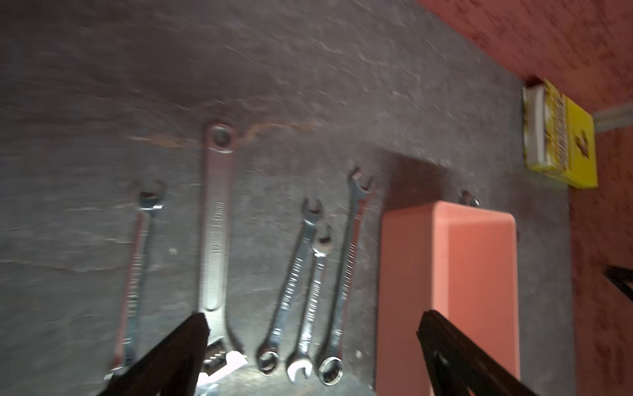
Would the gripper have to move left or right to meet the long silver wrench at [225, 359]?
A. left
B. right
A.
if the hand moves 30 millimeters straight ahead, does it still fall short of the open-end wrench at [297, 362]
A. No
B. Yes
B.
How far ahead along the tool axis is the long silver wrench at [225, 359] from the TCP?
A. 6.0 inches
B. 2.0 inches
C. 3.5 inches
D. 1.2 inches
B.
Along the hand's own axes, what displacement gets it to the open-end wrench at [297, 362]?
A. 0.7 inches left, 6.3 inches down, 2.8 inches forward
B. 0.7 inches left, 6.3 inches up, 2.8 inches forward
A.
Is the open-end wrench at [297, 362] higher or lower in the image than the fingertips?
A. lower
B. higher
A.
